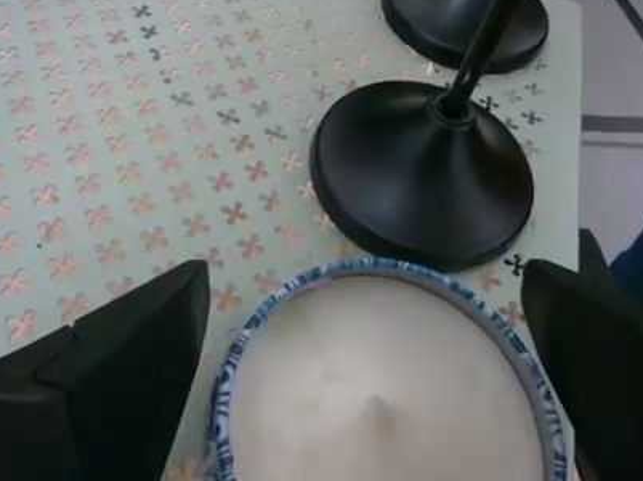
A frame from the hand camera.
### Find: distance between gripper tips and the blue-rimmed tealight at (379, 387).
2.0 cm

